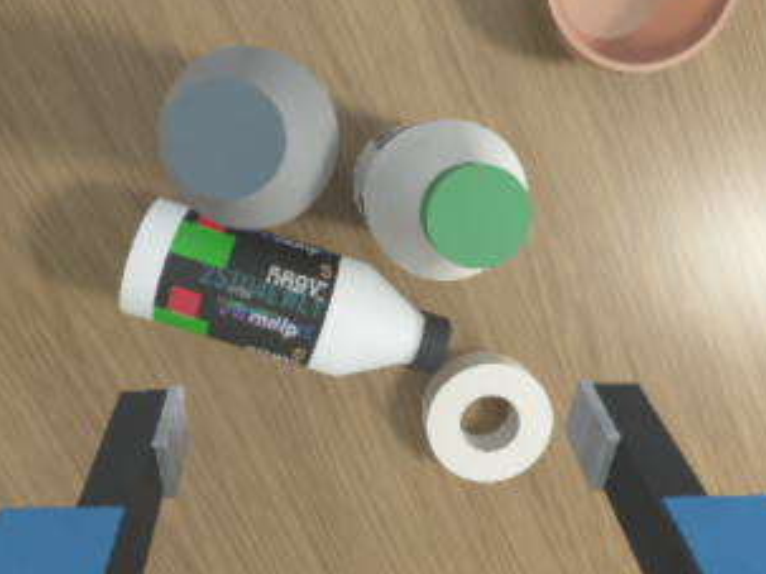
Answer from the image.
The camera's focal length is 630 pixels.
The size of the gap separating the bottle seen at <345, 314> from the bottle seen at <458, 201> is 1.5 centimetres.
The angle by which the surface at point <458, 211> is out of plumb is 90 degrees.
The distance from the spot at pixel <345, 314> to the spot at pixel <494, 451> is 12.3 centimetres.
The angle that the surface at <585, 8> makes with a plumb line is 90 degrees.
